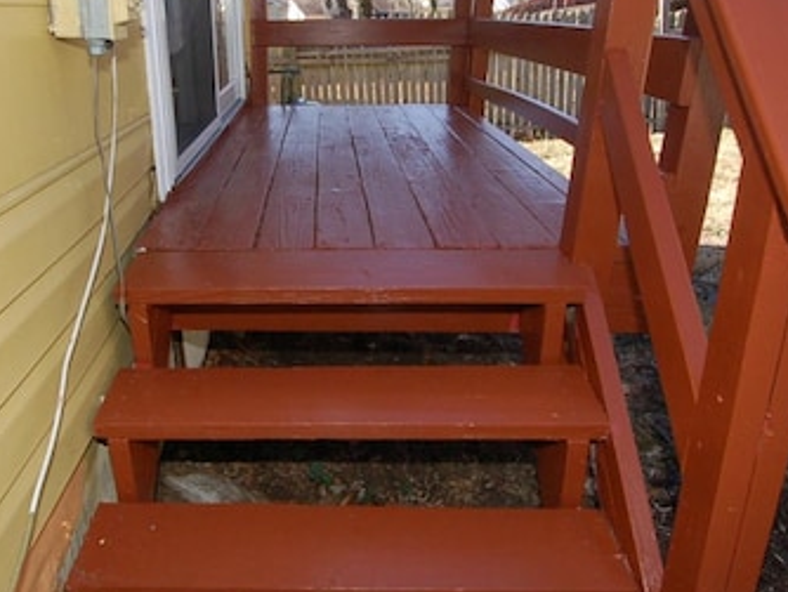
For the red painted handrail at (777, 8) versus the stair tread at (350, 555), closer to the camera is the red painted handrail.
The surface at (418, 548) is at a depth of 1.2 m.
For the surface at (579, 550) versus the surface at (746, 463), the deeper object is the surface at (579, 550).
